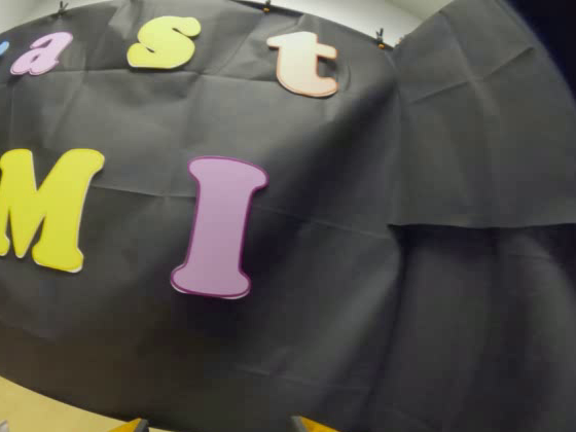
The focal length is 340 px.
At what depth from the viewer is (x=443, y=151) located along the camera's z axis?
2.416 ft

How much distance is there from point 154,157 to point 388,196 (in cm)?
55.0

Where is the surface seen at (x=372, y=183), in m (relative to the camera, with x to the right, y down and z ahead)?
(0.209, -0.098, 0.819)

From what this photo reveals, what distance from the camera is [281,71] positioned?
2.726 ft

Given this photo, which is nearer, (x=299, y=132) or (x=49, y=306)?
(x=49, y=306)

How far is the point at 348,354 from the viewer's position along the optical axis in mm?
703

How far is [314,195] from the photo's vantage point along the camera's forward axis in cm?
76.4

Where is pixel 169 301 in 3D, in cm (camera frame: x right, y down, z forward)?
(-23.8, 19.1, 63.0)

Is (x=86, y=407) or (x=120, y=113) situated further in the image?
(x=120, y=113)

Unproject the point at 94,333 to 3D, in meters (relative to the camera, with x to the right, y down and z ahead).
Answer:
(-0.402, 0.264, 0.580)

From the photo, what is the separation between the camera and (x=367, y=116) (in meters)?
0.864

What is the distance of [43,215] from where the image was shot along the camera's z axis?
61.2 centimetres

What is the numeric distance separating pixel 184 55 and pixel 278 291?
2.349ft

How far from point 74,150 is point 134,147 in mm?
145

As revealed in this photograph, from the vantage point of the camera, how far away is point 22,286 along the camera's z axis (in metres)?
0.565

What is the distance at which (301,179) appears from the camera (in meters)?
0.756

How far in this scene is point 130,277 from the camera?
24.30 inches

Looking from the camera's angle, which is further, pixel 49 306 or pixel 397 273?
pixel 397 273

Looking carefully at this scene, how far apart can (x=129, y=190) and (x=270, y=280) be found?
0.370 m

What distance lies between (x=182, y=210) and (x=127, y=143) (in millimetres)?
227

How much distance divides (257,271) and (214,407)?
1.171 ft
